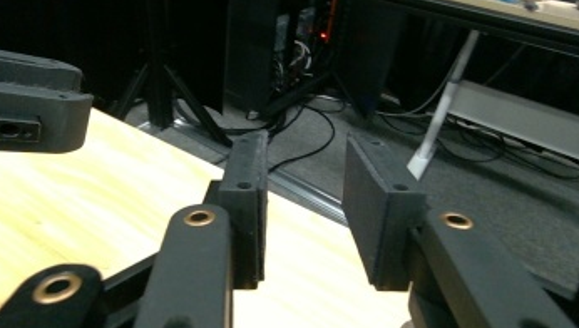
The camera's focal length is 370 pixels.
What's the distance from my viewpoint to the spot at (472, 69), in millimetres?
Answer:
1585
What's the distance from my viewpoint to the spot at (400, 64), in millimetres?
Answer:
1851
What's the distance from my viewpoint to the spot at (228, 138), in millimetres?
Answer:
1518
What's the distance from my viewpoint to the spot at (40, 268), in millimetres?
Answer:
325
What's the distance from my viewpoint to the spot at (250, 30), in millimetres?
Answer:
1406
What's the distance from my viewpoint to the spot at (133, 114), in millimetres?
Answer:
1611
